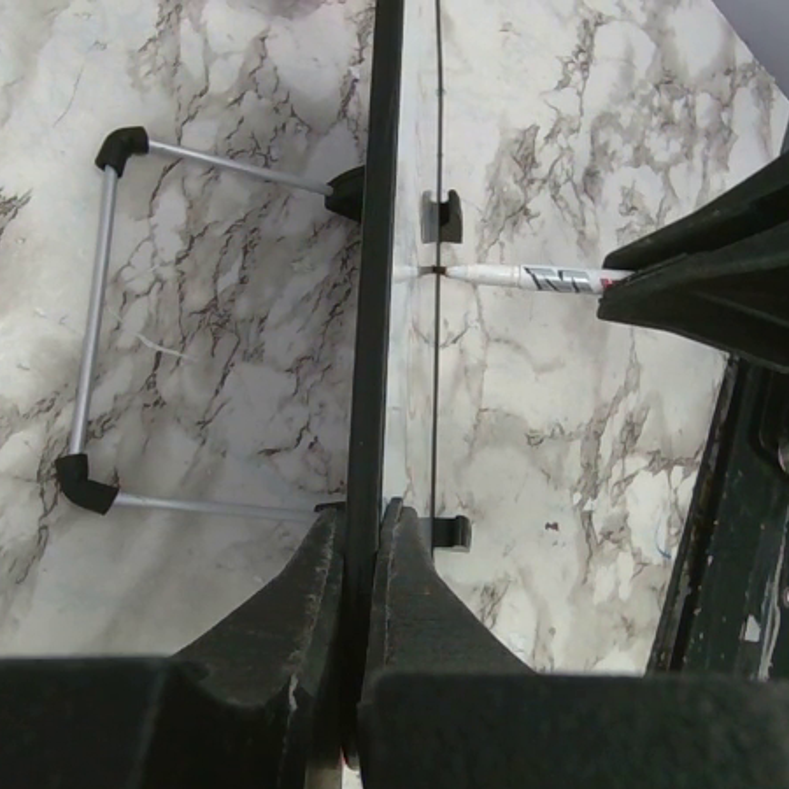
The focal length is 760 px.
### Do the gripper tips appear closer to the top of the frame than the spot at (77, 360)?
No.

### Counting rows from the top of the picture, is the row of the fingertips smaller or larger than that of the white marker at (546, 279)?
The row number is larger for the fingertips.

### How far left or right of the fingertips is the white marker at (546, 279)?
Roughly 6.5 cm to the right for the white marker at (546, 279).

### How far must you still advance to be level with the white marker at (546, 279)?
15.5 cm along the approach axis.

